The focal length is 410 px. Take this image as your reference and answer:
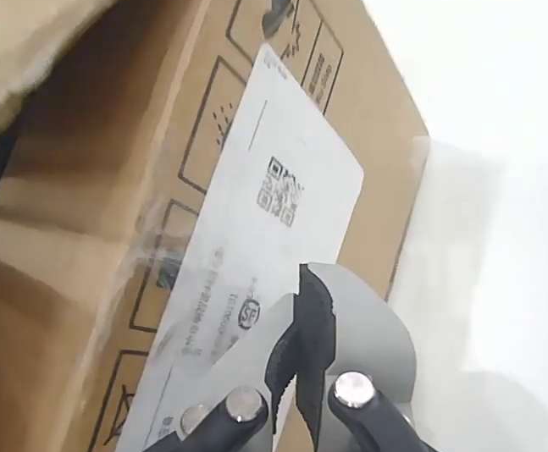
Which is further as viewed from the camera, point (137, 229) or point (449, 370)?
point (449, 370)

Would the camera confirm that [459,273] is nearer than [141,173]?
No

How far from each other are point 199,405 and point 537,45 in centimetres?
24.8

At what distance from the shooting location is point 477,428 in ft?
0.555

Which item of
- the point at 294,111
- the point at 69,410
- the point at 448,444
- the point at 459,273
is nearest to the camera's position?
the point at 69,410

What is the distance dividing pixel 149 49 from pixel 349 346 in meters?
0.096

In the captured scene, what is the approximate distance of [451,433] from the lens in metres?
0.175

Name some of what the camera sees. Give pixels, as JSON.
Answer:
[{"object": "white shipping label", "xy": [277, 205]}]

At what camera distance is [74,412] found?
0.096m

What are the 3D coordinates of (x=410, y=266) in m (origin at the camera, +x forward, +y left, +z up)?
(0.218, -0.073, -0.022)

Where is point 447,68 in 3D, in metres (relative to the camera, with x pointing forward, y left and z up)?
(0.247, -0.101, 0.092)

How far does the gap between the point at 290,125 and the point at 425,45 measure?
163 mm

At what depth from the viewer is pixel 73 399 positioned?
97 millimetres

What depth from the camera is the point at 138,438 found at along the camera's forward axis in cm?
10.9

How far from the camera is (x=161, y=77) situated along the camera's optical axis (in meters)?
0.117

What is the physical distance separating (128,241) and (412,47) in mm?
234

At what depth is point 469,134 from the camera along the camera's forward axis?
22.4 cm

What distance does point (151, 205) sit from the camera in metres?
0.110
